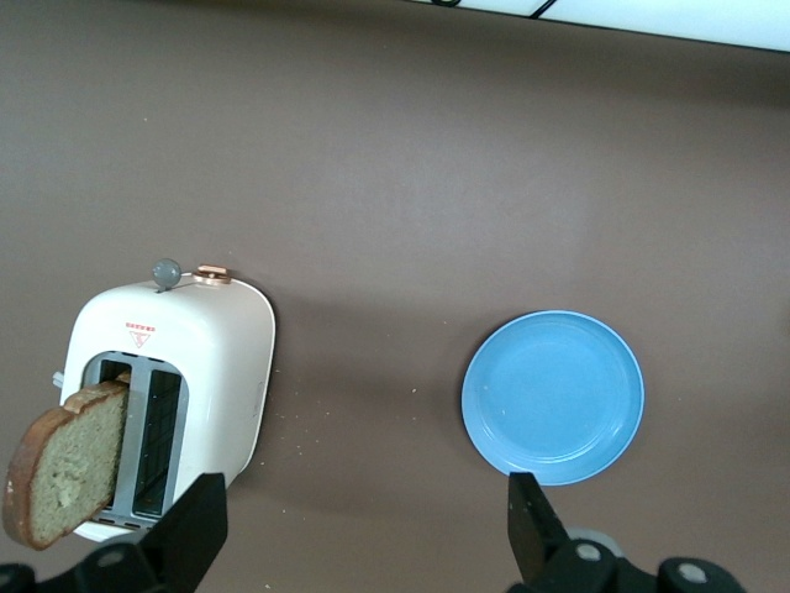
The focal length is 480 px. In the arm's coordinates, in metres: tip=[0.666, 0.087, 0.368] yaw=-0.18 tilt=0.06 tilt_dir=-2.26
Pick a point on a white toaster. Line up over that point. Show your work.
White toaster: at (185, 371)
Going straight down, the gripper lands at: (399, 310)
Gap right in the picture ≈ -0.166 m
Gap up in the picture ≈ -0.020 m
Picture right, in the arm's axes = (cos(yaw), sin(yaw)) = (cos(-0.18), sin(-0.18)) = (0.984, -0.179)
Picture up, in the arm's axes = (-sin(yaw), cos(yaw)) = (0.179, 0.984)
Move = gap right × picture right + gap up × picture up = -0.166 × (0.984, -0.179) + (-0.020) × (0.179, 0.984) = (-0.167, 0.010) m
Target = tip + move = (0.666, 0.087) + (-0.167, 0.010) = (0.499, 0.097) m
Length of the move = √((-0.167)² + 0.010²) = 0.167 m
Already lined up (within 0.02 m)? 0.167 ≥ 0.02, so no
